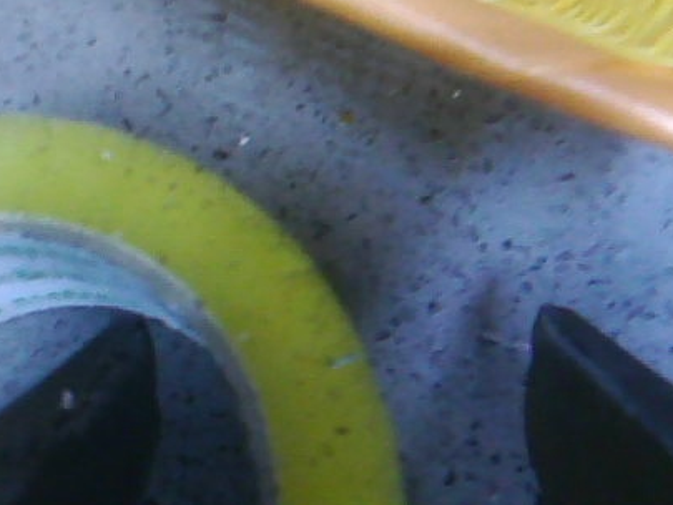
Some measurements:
Q: Pixel (241, 489) is further than pixel (402, 14) by how much? Use a full sentence.
A: The extra depth of pixel (241, 489) over pixel (402, 14) is 4.5 centimeters.
Q: Do you think pixel (638, 489) or pixel (218, 143) is closer to the camera? Use a full sentence.
A: In the comparison between pixel (638, 489) and pixel (218, 143), the closer to the camera is pixel (638, 489).
Q: What distance is pixel (240, 19) from the camera at? Use a full sentence.
A: The depth at pixel (240, 19) is 17.3 centimeters.
